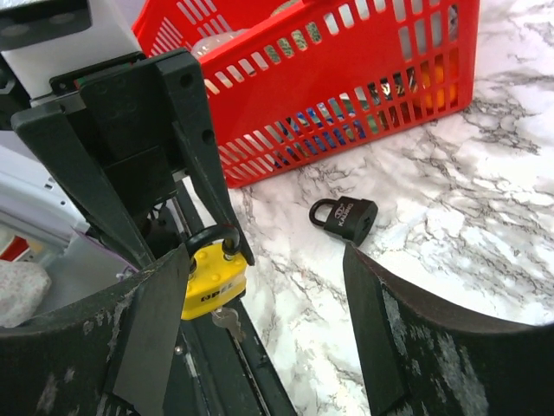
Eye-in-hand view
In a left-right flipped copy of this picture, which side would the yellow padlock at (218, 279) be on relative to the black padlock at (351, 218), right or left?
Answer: Right.
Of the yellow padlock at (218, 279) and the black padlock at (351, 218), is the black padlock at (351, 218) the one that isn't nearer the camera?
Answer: Yes.
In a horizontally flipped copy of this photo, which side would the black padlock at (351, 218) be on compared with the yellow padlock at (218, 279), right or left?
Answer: Left.
